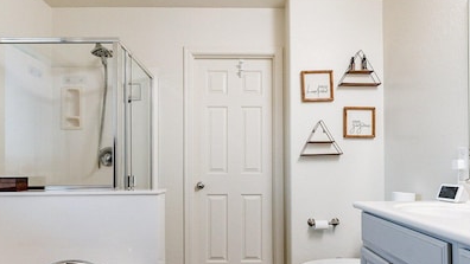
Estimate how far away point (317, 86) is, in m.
2.479
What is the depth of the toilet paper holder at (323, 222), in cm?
245.5
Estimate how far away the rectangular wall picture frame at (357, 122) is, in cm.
248.6
